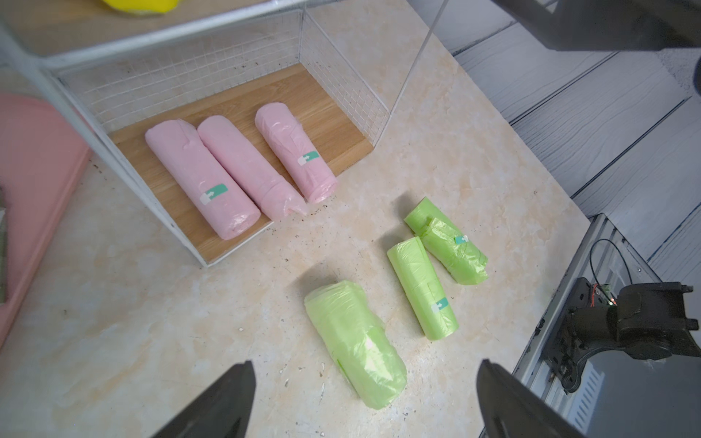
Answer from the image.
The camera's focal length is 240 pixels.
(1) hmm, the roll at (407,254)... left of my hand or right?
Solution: In the photo, the roll at (407,254) is found to the right of the gripper.
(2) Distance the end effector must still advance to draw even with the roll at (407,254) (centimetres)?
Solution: Along the tool axis, the roll at (407,254) sits beyond the tool tip by 22.3 cm.
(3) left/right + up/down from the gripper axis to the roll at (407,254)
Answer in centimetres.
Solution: To line the gripper up with the roll at (407,254) in its own frame, it should move 6.6 cm right and 8.8 cm down.
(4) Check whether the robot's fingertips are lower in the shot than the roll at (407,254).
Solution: Yes.
